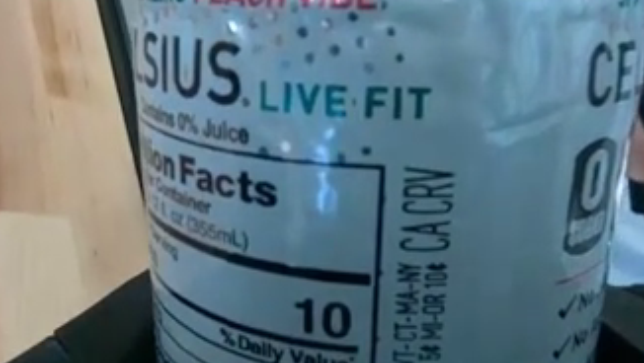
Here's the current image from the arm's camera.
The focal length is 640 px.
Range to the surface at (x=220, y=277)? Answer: About 6.4 cm from the camera.
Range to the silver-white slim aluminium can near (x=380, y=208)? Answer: About 5.7 cm from the camera.
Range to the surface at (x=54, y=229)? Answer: About 29.3 cm from the camera.
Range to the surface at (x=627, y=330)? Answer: About 7.7 cm from the camera.
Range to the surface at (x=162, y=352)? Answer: About 7.6 cm from the camera.
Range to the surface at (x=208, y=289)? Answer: About 6.5 cm from the camera.
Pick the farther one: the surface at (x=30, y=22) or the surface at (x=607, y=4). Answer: The surface at (x=30, y=22), I'd say.
